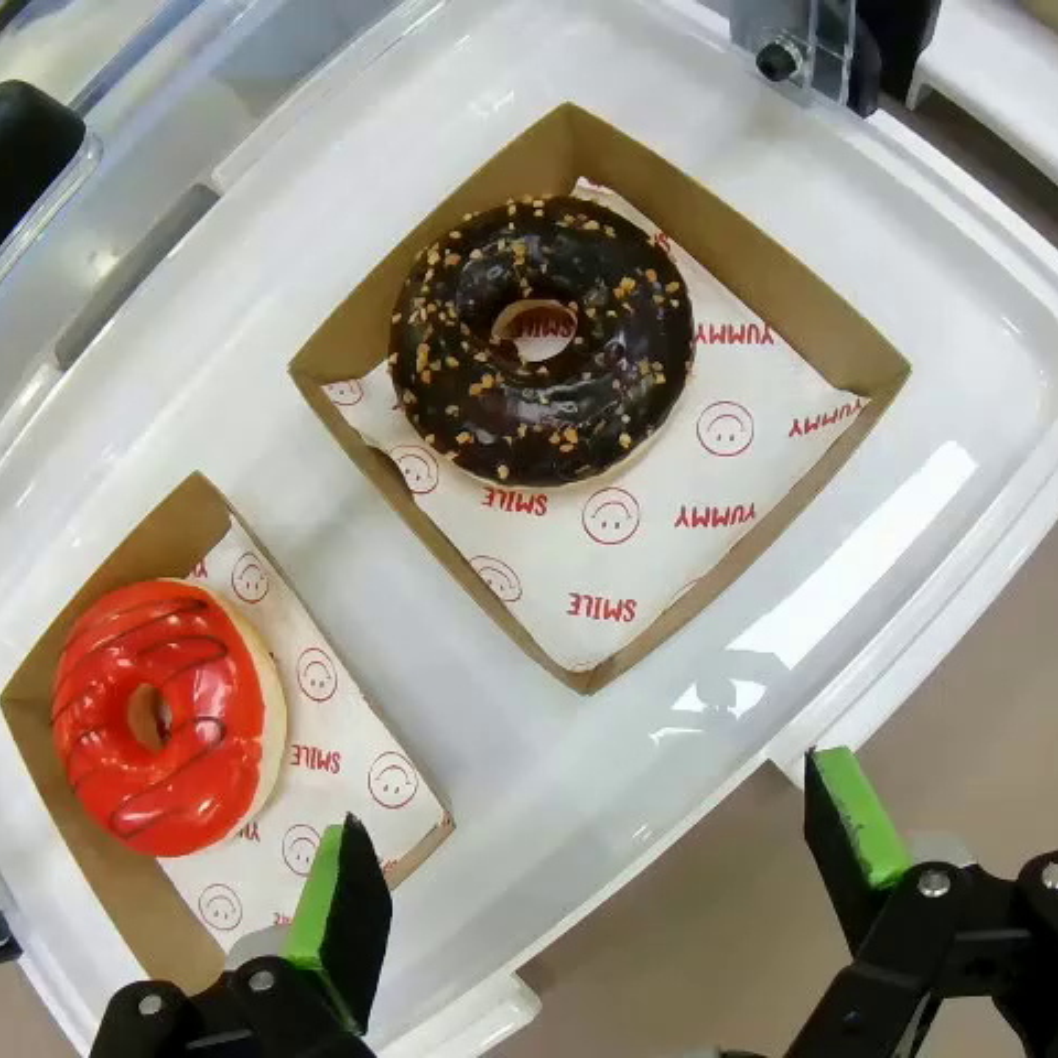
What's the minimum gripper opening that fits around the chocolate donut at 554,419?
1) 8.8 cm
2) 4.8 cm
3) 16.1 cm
1

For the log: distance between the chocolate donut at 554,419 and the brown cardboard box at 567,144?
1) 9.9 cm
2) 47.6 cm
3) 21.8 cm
1

